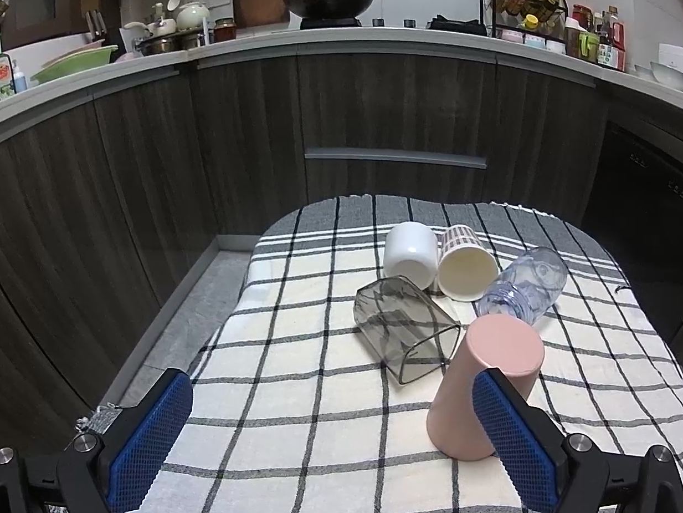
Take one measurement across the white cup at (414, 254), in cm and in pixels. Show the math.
Actual size ≈ 6.3 cm
Edges: (384, 251), (438, 258)
Apparent size = √((438 − 384)² + (258 − 251)²) = 54 px
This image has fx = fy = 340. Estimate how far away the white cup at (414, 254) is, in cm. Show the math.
Distance from the camera = focal length × actual size ÷ apparent size = 340 × 6.3 ÷ 54 = 39.7 cm
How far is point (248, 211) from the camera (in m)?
1.237
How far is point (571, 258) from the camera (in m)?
0.448
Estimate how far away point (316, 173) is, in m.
1.101
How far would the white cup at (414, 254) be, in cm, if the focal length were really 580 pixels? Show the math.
Distance from the camera = focal length × actual size ÷ apparent size = 580 × 6.3 ÷ 54 = 67.7 cm
